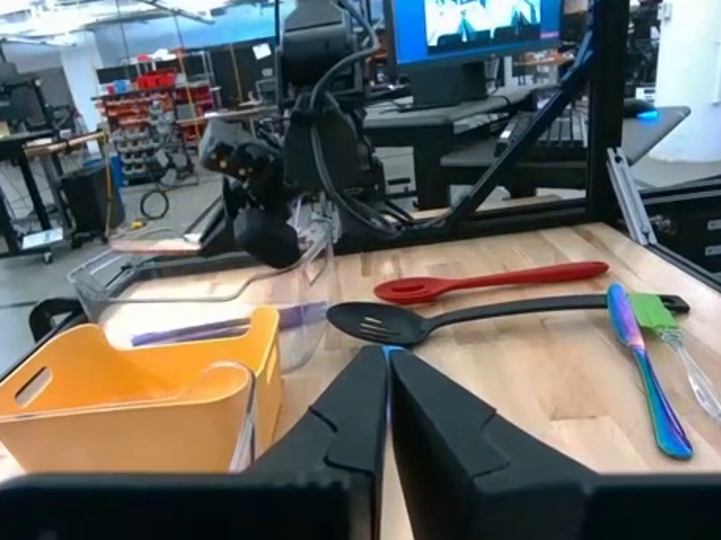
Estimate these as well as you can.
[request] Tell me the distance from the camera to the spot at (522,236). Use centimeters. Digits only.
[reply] 70.1
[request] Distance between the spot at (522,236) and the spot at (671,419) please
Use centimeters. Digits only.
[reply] 38.2
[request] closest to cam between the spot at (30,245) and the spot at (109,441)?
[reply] spot at (109,441)
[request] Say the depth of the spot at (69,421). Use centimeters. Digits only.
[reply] 31.4
